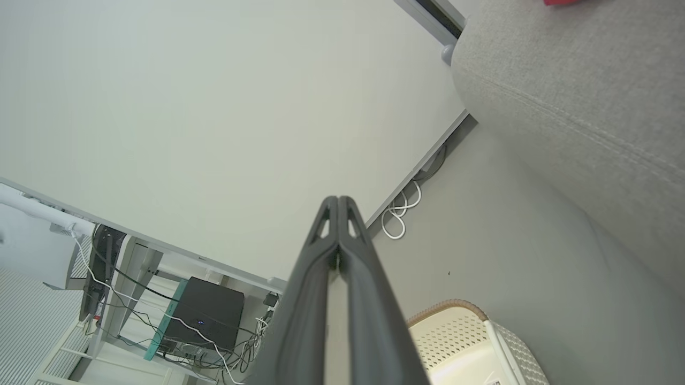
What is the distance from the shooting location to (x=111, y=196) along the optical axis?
2.469ft

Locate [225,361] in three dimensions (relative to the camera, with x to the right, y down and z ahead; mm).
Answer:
(-763, 1134, 1703)

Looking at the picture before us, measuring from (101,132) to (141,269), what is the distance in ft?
2.397

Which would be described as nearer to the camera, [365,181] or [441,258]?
[441,258]

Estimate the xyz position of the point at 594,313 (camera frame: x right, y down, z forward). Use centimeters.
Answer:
(38.0, 18.2, 36.7)

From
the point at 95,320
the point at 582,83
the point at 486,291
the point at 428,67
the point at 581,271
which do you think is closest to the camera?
the point at 582,83

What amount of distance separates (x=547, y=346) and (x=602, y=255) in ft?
0.553

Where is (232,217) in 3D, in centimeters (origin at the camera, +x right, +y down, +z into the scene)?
(-34.5, 8.6, 83.6)

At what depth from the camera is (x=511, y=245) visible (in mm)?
524

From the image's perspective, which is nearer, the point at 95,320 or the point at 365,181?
the point at 365,181

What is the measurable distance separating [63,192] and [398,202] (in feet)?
3.402

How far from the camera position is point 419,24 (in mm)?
596

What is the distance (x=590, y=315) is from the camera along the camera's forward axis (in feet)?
1.217

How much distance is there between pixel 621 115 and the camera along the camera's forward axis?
157mm

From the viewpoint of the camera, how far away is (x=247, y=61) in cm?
60.2

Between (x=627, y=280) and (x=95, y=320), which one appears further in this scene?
(x=95, y=320)

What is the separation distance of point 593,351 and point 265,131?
0.768 meters

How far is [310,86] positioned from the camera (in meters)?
0.646

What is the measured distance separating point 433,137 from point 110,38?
0.821m

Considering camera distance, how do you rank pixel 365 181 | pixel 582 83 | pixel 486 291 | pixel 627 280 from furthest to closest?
pixel 365 181 → pixel 486 291 → pixel 627 280 → pixel 582 83

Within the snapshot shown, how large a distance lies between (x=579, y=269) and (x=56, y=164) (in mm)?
1225

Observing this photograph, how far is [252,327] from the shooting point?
171.3 cm

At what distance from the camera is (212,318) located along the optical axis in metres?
1.856
